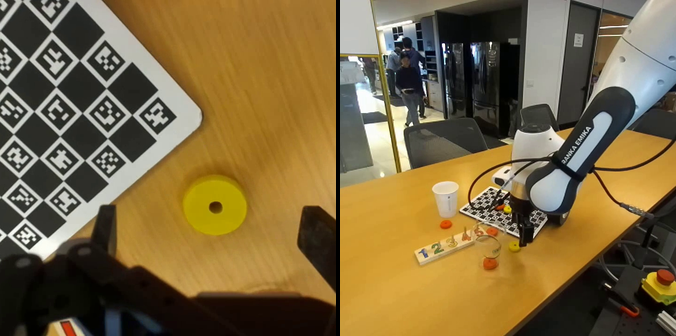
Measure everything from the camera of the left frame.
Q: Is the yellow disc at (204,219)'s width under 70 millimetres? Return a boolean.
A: true
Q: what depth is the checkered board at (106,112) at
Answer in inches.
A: about 7 inches
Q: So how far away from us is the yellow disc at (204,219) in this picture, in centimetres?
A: about 20 centimetres
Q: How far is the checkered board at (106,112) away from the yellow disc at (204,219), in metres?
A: about 0.08 metres
